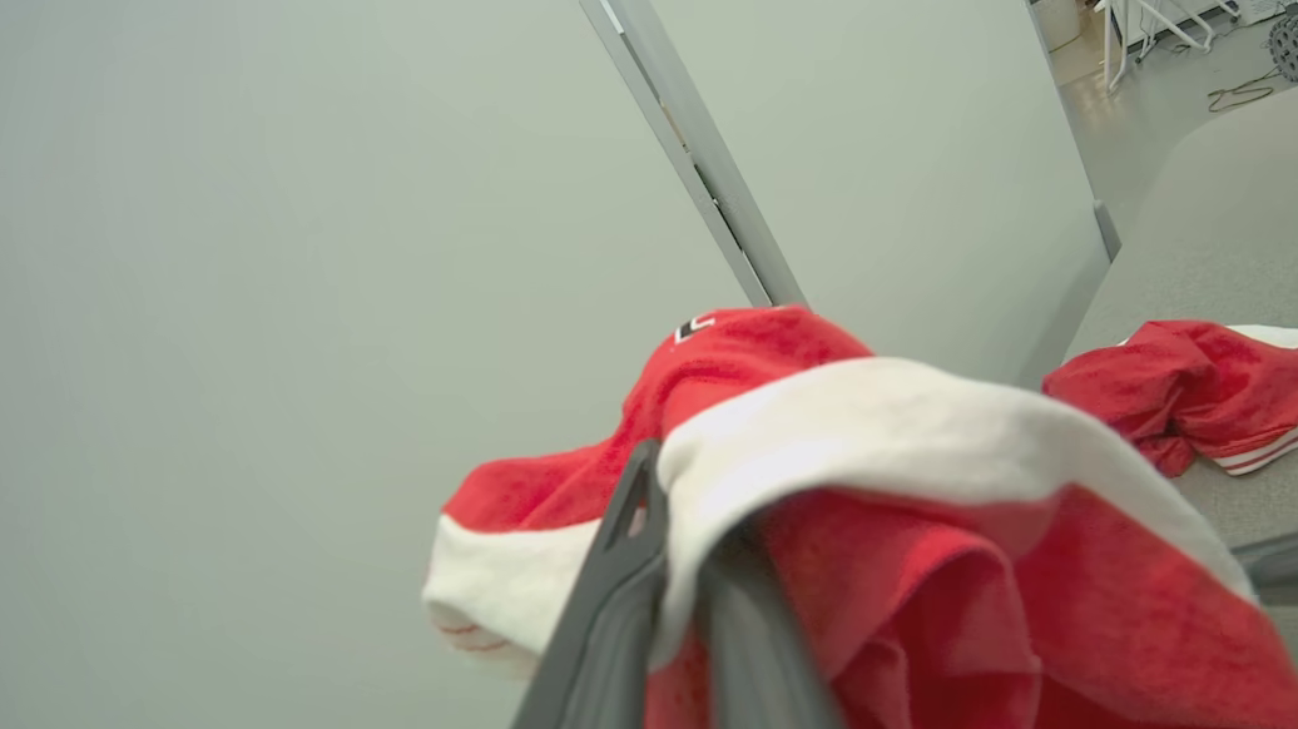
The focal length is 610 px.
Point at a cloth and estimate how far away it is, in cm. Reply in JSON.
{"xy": [1229, 392], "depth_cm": 42.3}
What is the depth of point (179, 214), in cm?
41.3
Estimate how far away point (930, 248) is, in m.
0.945
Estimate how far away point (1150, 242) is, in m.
0.774
